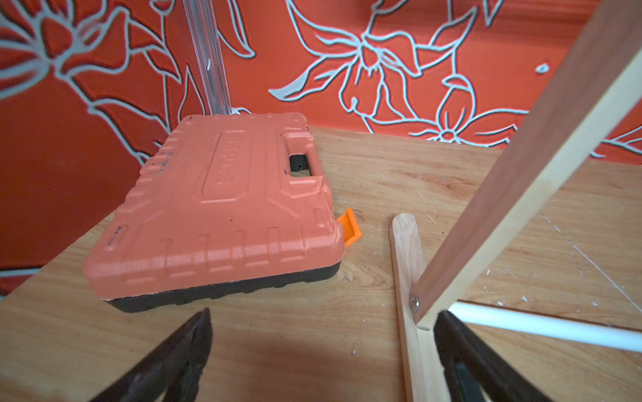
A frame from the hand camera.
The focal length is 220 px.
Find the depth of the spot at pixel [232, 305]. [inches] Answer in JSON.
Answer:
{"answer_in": 7.5}
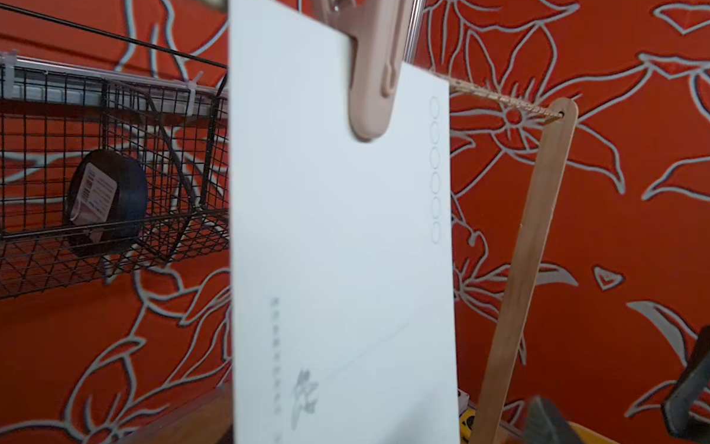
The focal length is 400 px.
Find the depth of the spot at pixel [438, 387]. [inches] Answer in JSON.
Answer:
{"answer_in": 5.1}
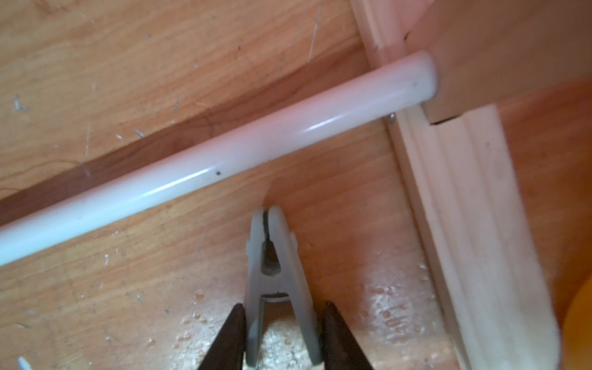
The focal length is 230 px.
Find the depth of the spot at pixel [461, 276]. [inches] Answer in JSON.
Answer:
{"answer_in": 3.4}
